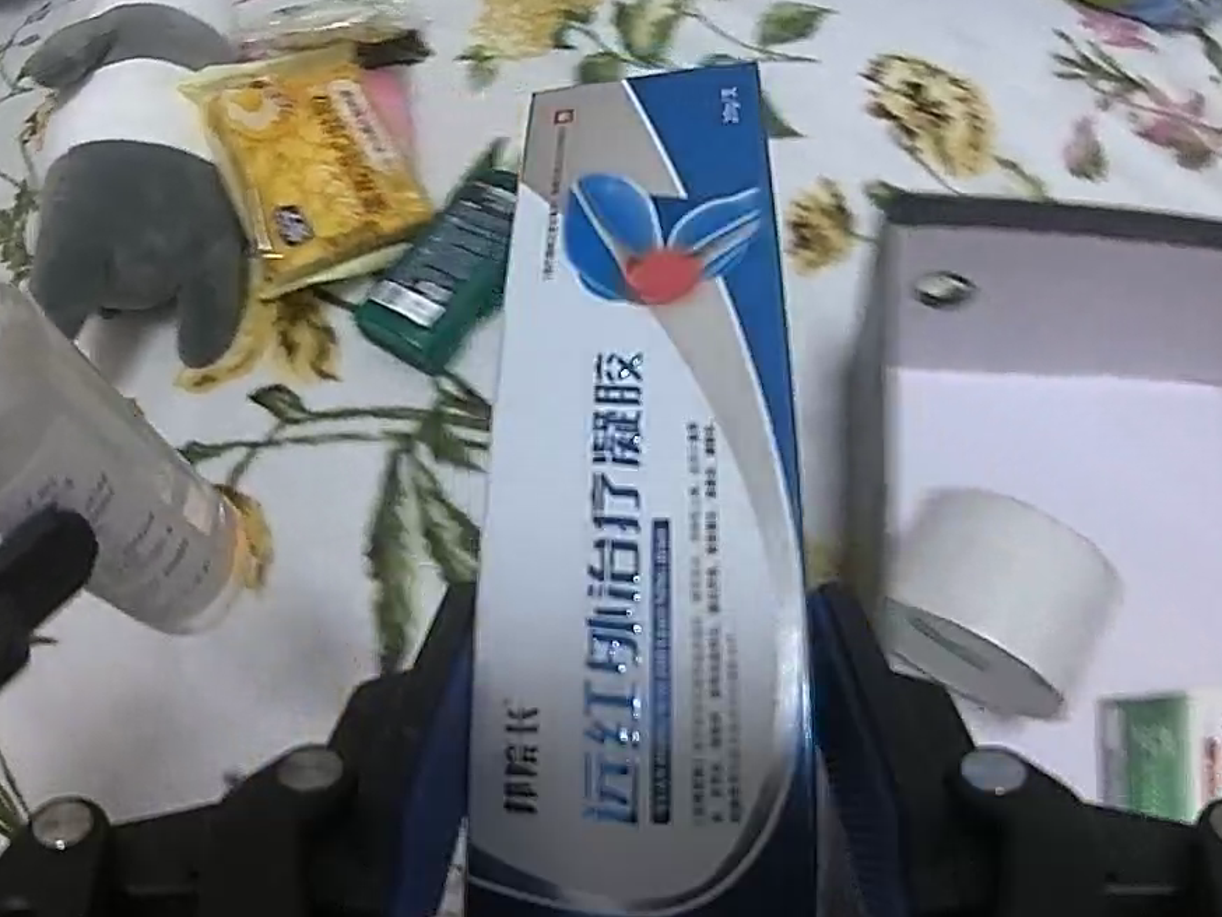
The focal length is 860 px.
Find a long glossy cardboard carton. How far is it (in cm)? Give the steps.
Location: (643, 513)
Opposite edges: (485, 509), (797, 509)
Size in pixels = 797 - 485 = 312 px
Actual size ~ 4.0 cm
Distance = focal length * actual size / size in pixels = 860 * 4.0 / 312 = 11.0 cm
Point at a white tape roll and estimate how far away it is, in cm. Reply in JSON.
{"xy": [1000, 604], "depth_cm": 23.1}
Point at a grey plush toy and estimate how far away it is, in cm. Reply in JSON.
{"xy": [133, 192], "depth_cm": 34.0}
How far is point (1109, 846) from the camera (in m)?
0.070
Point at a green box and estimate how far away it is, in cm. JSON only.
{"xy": [1203, 744], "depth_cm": 25.4}
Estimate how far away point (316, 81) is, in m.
0.406
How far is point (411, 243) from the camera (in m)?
0.386
